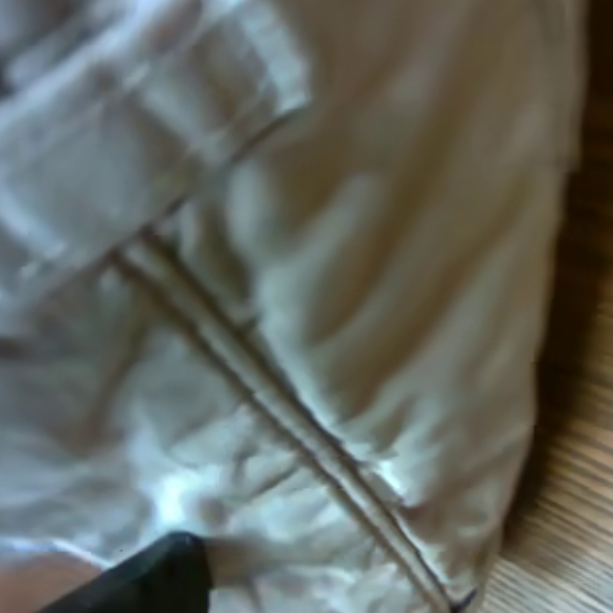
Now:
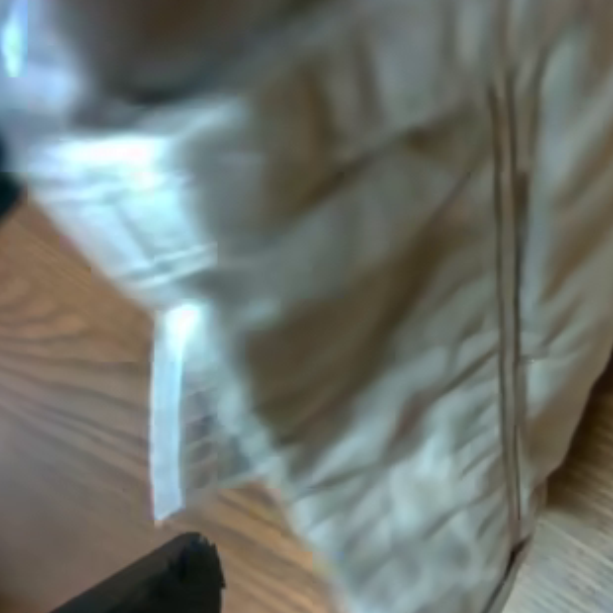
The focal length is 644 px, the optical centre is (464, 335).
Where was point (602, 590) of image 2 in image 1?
out of view
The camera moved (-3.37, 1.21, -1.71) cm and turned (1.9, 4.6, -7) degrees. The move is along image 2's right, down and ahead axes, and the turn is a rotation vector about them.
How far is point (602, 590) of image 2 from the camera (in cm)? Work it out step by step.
In image 1: out of view, so can't triangulate
Depth by eye ~ 19.1 cm
